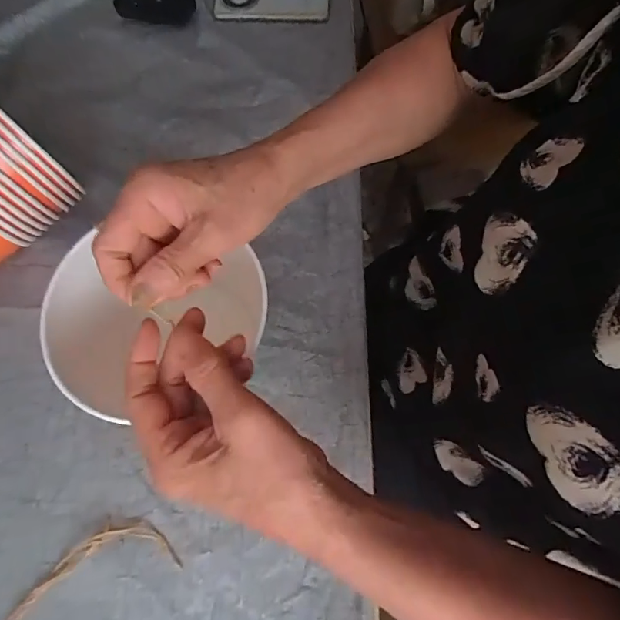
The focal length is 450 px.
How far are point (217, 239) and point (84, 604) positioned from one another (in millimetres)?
337

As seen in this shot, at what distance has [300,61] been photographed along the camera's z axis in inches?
22.36

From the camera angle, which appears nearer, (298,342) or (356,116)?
(356,116)

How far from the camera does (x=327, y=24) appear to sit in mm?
577

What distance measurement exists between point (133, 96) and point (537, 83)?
468 mm

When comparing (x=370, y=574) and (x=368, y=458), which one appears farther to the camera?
(x=368, y=458)

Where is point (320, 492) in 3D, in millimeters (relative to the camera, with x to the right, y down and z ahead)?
(4, 92, 244)

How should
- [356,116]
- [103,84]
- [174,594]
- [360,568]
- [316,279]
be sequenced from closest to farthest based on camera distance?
[360,568]
[356,116]
[174,594]
[316,279]
[103,84]

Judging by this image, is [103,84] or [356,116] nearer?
[356,116]

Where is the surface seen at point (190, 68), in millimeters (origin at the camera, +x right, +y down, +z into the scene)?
(-157, -315, 538)

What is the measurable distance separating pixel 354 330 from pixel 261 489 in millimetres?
243

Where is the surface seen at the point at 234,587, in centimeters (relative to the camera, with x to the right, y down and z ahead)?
(-6.5, 22.4, 39.3)

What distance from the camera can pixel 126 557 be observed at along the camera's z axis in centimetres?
39.4

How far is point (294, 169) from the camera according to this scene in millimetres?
275

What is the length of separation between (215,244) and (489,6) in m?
0.238

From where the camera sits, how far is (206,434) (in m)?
0.250

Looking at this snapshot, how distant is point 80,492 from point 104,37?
0.554 m

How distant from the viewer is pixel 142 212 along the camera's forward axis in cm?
24.2

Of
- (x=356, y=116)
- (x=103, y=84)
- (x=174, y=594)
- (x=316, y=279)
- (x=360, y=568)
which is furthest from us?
(x=103, y=84)

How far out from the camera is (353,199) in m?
0.488

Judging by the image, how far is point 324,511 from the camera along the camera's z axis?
0.242 m

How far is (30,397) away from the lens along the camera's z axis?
0.426 metres

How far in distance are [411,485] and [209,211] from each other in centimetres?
34.3
